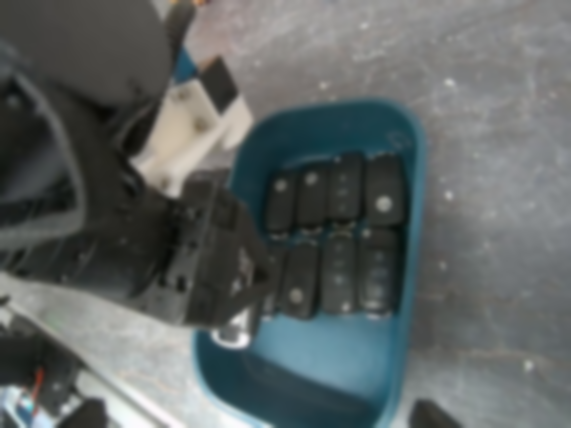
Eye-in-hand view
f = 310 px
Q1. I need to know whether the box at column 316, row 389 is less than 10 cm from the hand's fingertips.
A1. no

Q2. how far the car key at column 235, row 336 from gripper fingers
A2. 12.7 cm

